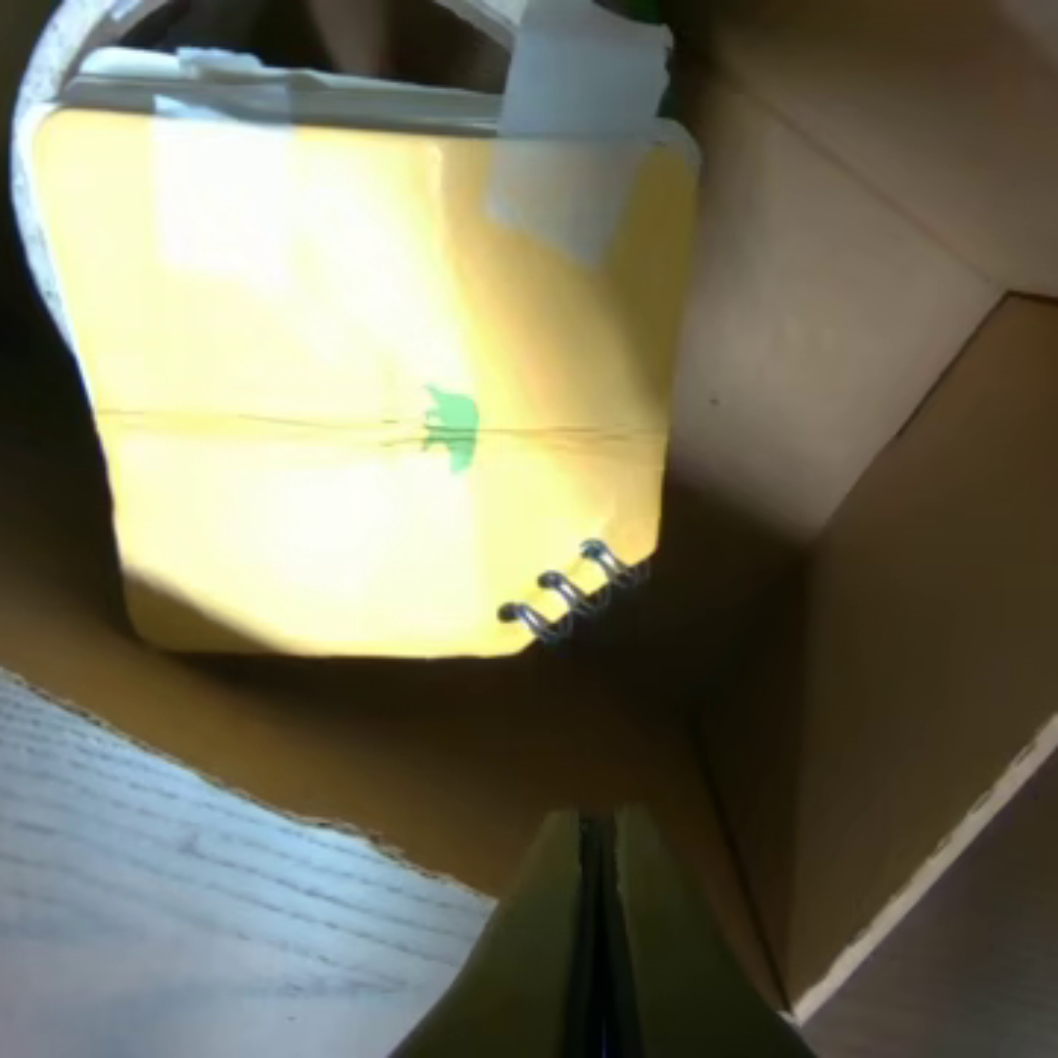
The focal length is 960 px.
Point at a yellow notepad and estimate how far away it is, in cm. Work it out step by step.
Location: (374, 368)
Edge pixels: (86, 376), (669, 415)
Size in the image = sqrt((669 - 86)^2 + (415 - 376)^2) = 584 px
Physical size ≈ 7.9 cm
Distance = focal length * physical size / size in the image = 960 * 7.9 / 584 = 13.0 cm
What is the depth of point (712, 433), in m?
0.228
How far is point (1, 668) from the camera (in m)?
0.124
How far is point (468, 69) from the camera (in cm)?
19.5
